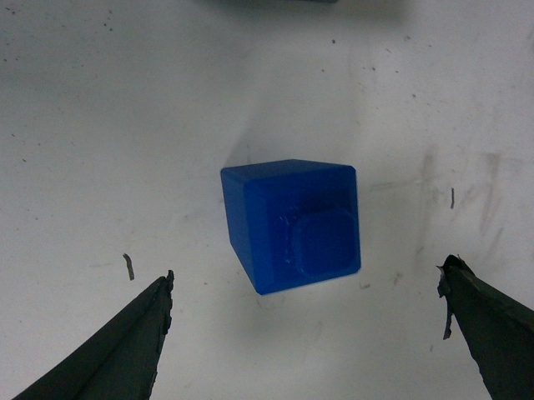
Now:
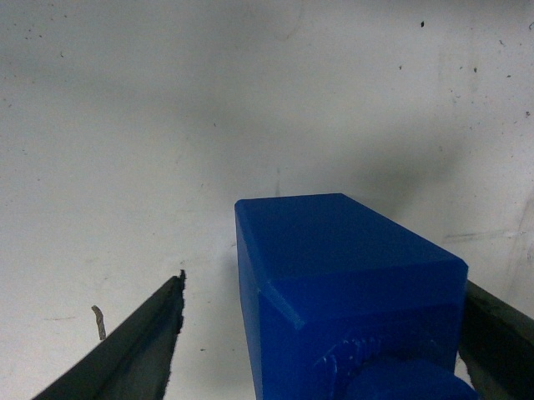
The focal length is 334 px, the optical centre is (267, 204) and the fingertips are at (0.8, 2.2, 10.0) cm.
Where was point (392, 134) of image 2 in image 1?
[323, 116]
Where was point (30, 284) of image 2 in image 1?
[77, 240]
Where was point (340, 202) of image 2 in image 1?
[291, 161]
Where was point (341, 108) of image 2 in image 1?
[287, 101]
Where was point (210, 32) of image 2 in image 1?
[194, 56]
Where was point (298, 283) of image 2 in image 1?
[263, 180]
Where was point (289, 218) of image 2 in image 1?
[258, 168]
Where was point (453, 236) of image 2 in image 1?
[377, 185]
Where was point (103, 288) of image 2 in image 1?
[130, 240]
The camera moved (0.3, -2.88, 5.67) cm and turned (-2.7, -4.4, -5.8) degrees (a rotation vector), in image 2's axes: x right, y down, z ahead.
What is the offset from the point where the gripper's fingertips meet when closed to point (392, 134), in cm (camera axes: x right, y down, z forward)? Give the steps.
Same point in image 1: (323, 116)
Lens distortion: small
Corrected for the turn = (323, 116) rotated by (2.7, 4.4, 5.8) degrees = (360, 105)
Shift in x = 360 - 392 = -32 px
Pixels from centre = 360 - 267 = 93 px
Depth = (focal length * move right - pixels from centre * move ahead) / shift = (334 * 0.3 - 93 * 5.67) / (-32) = (100.2 - 527.31) / (-32) = -427.11 / (-32) = 13.3 cm
Right of the camera = (x - centre x) * depth / focal length = (392 - 267) * 13.3 / 334 = 5.0 cm
Down from the camera = (y - centre y) * depth / focal length = (134 - 204) * 13.3 / 334 = -2.8 cm
From the fingertips = (right, down, depth) - fingertips = (5.0, -2.8, 13.3) - (0.8, 2.2, 10.0) = (4.2, -5.0, 3.3) cm
Would closing now pinch that exact spot? no
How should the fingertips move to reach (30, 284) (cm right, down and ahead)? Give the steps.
Same point in image 1: (77, 240)
Lens distortion: small
Corrected for the turn = (77, 240) rotated by (2.7, 4.4, 5.8) degrees = (108, 206)
Shift in x = 108 - 30 = 78 px
Pixels from centre = 108 - 267 = -159 px
Depth = (focal length * move right - pixels from centre * move ahead) / shift = (334 * 0.3 - (-159) * 5.67) / 78 = (100.2 - (-901.53)) / 78 = 1001.73 / 78 = 12.8 cm
Right of the camera = (x - centre x) * depth / focal length = (30 - 267) * 12.8 / 334 = -9.1 cm
Down from the camera = (y - centre y) * depth / focal length = (284 - 204) * 12.8 / 334 = 3.1 cm
From the fingertips = (right, down, depth) - fingertips = (-9.1, 3.1, 12.8) - (0.8, 2.2, 10.0) = (-9.9, 0.9, 2.8) cm
Would closing now pinch that exact spot? no
